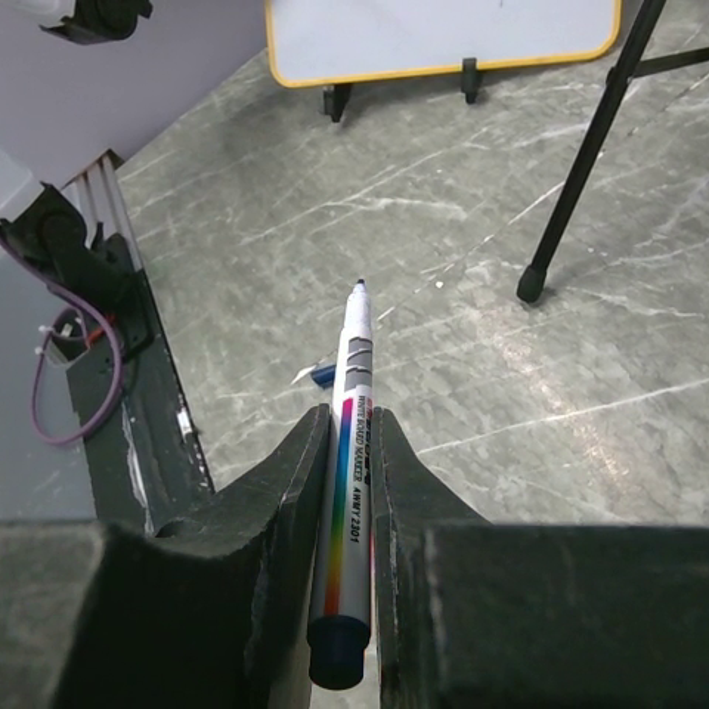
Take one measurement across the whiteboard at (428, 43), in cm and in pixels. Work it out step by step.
Real span: about 33.7 cm
Edges: (268, 43), (612, 43)
Apparent span = 612 - 268 = 344 px
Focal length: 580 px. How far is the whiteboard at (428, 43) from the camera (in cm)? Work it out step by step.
Depth = focal length * real span / apparent span = 580 * 33.7 / 344 = 56.8 cm
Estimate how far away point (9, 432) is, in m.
0.643
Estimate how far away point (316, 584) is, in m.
0.101
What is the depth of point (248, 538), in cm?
7.1
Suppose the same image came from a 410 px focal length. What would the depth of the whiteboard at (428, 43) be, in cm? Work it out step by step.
Depth = focal length * real span / apparent span = 410 * 33.7 / 344 = 40.2 cm
